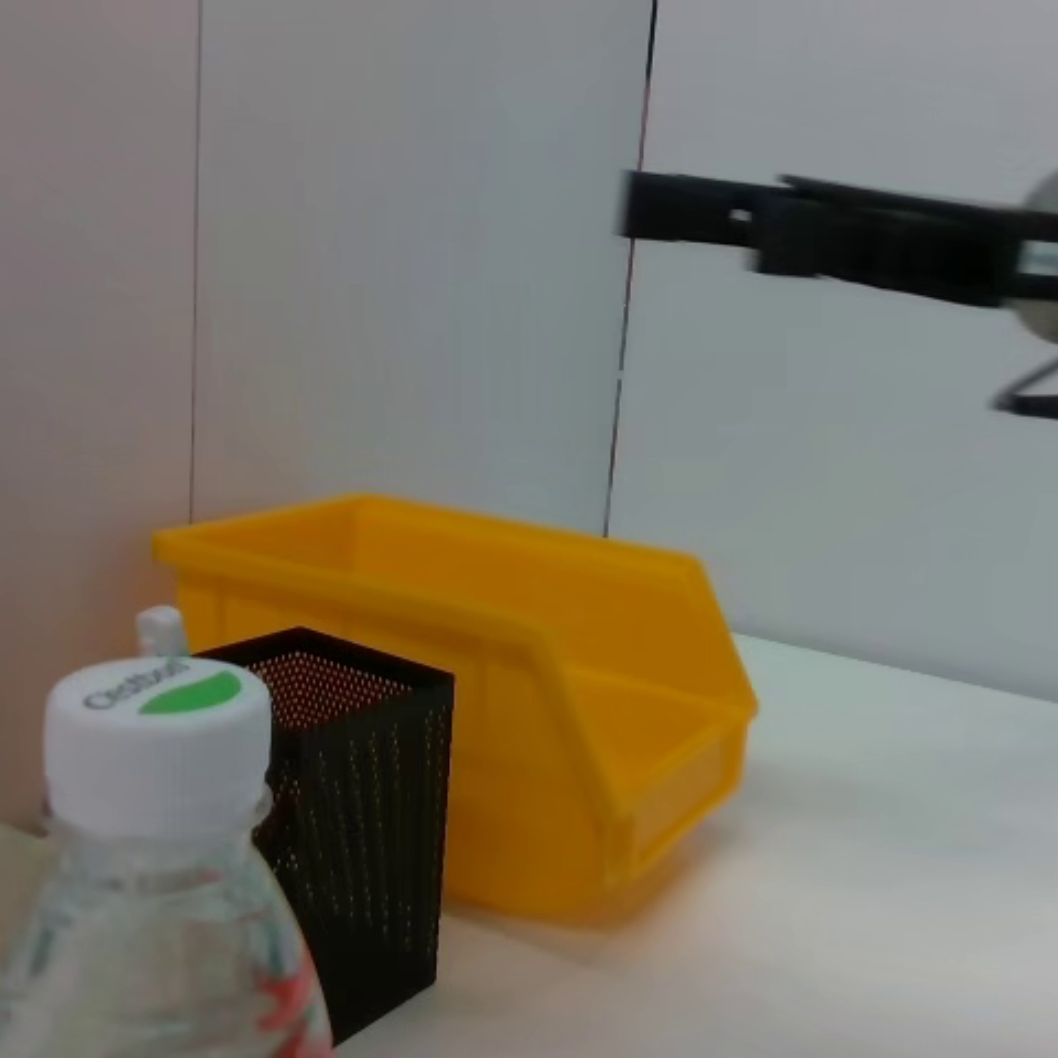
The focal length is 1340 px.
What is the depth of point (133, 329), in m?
0.55
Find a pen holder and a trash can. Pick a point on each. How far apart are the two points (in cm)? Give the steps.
Pen holder: at (366, 816), depth ≈ 40.6 cm
Trash can: at (532, 706), depth ≈ 47.3 cm
Gap across the image ≈ 5.4 cm
Depth gap = 47.3 - 40.6 = 6.7 cm
Total distance = √(gap across the image² + depth gap²) = √(5.4² + 6.7²) = 8.6 cm
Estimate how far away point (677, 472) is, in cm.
92.9
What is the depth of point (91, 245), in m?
0.53
